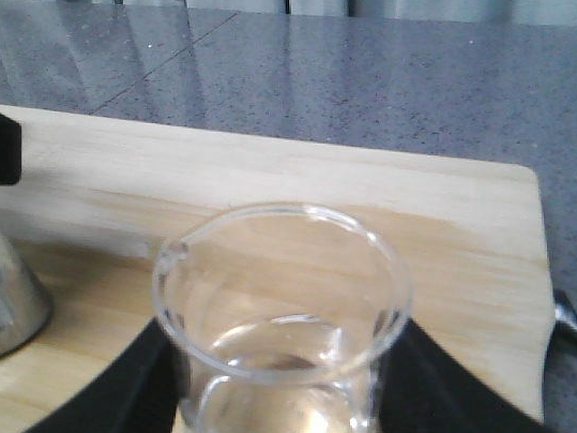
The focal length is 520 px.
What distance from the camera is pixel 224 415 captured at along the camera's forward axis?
10.2 cm

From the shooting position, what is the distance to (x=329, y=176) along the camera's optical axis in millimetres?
251

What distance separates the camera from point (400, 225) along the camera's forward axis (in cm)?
21.7

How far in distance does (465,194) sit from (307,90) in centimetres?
18.5

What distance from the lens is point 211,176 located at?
0.834 ft

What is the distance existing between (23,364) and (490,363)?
0.468ft

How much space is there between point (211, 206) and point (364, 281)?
0.122 m

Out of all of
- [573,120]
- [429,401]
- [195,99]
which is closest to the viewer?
[429,401]

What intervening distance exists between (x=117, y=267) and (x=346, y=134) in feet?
0.582

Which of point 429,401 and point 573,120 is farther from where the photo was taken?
point 573,120

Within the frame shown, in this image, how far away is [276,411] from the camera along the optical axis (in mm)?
100

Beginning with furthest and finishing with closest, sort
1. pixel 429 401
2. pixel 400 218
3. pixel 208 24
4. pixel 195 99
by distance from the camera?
pixel 208 24 > pixel 195 99 > pixel 400 218 > pixel 429 401

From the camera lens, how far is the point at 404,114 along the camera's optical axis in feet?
1.142

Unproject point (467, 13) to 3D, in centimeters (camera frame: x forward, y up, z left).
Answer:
(51.4, 19.8, -17.4)

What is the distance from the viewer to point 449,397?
82 mm

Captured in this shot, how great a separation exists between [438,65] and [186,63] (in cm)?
20.7

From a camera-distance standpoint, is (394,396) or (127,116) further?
(127,116)

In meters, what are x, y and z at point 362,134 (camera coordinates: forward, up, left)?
(0.327, 0.051, -0.046)

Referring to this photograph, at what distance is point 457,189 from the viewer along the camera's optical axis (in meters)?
0.238

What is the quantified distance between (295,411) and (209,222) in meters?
0.046

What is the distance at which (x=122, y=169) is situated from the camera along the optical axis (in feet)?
0.856

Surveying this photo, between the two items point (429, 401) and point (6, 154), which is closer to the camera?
point (429, 401)

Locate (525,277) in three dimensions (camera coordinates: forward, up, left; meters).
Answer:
(0.189, -0.021, -0.084)
